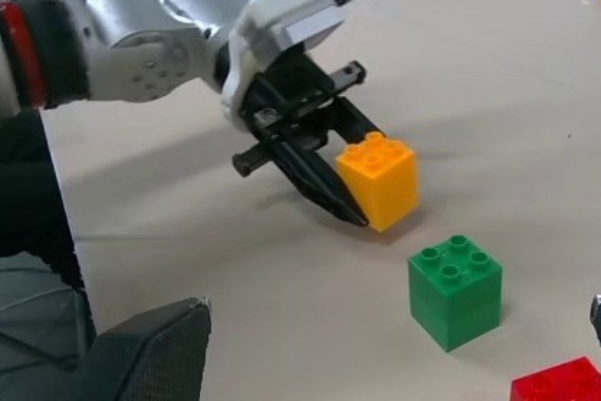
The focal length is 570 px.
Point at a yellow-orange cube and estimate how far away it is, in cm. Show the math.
Location: (378, 170)
Edge pixels: (362, 141), (407, 213)
Span in pixels = sqrt((407 - 362)^2 + (213 - 141)^2) = 85 px
Real span ≈ 4.6 cm
Distance = focal length * real span / span in pixels = 570 * 4.6 / 85 = 30.8 cm
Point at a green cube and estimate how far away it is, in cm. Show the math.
Location: (456, 279)
Edge pixels: (434, 246), (479, 335)
Span in pixels = sqrt((479 - 434)^2 + (335 - 246)^2) = 100 px
Real span ≈ 4.6 cm
Distance = focal length * real span / span in pixels = 570 * 4.6 / 100 = 26.2 cm
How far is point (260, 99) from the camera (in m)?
0.309
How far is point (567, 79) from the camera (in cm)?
46.7
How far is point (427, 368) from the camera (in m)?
0.253
